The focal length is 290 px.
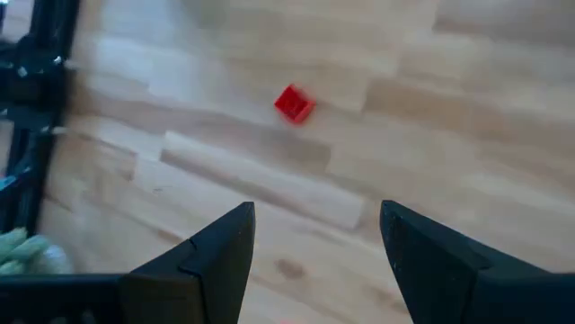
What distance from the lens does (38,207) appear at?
493 mm

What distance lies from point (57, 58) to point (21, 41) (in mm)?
62

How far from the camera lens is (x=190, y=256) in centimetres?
6.6

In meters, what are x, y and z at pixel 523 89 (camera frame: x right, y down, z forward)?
(0.211, -0.067, 0.265)

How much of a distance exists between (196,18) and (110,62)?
0.163 meters

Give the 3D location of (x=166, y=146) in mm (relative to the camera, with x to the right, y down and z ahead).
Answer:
(-175, -24, 404)

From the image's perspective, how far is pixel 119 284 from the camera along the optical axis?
0.036 meters

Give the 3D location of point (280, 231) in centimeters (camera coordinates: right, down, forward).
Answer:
(-1.5, 8.1, 34.7)

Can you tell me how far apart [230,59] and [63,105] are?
0.318 m

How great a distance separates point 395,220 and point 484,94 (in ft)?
0.825

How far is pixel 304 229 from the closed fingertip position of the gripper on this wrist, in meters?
0.235

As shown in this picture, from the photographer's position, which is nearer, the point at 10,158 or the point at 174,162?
the point at 174,162

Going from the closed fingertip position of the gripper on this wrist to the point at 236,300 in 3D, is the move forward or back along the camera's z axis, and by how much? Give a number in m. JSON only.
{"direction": "back", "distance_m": 0.026}

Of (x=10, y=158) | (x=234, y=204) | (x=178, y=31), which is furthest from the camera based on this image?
(x=10, y=158)

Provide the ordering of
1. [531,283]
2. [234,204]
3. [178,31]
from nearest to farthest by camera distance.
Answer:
[531,283] → [234,204] → [178,31]

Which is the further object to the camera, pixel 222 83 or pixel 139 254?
pixel 139 254

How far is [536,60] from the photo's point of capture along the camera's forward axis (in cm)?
26.1

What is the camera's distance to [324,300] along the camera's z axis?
329 millimetres

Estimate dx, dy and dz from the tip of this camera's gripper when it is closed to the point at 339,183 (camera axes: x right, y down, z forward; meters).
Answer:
(0.040, 0.003, 0.214)

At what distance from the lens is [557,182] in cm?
25.7

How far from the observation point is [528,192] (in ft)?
0.866

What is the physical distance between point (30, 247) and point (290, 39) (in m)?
0.438

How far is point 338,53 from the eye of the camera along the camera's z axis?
0.322m

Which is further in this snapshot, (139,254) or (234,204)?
(139,254)

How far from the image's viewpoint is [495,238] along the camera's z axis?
0.896 feet

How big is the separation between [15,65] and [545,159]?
2.237ft

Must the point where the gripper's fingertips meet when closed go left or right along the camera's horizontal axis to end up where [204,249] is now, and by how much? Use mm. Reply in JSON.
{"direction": "left", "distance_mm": 31}
